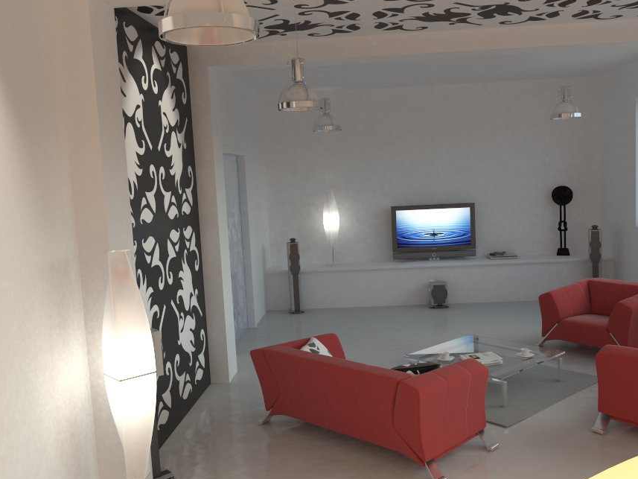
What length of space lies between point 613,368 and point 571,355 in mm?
2297

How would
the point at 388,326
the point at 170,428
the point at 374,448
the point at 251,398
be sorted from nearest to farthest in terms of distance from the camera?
the point at 374,448 < the point at 170,428 < the point at 251,398 < the point at 388,326

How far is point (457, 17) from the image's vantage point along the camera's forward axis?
5919 mm

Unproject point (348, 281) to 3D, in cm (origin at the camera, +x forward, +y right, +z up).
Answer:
(1058, 47, -67)

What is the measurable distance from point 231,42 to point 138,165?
2.76 meters

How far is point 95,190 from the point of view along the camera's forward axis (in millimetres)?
4080

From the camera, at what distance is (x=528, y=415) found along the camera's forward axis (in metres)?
5.62

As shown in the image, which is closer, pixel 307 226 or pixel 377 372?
pixel 377 372

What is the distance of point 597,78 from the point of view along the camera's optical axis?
413 inches

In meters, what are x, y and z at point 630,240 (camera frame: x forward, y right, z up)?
(9.46, 4.53, -0.01)

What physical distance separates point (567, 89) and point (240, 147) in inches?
171

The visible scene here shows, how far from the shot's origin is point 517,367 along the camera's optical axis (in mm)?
6046

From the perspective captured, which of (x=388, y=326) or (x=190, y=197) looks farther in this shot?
(x=388, y=326)

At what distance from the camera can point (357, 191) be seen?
36.1ft

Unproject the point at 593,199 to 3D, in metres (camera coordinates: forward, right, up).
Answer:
(10.69, 4.51, 0.66)

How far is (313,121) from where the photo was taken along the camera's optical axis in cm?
1096

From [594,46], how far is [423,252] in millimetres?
4859

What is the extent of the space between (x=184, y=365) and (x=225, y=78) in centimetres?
392

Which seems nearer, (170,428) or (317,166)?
(170,428)

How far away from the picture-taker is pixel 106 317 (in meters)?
3.88

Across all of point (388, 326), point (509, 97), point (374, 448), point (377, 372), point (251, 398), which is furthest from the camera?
point (509, 97)

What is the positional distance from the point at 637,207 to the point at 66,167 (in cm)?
794

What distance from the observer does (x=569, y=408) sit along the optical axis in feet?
18.8
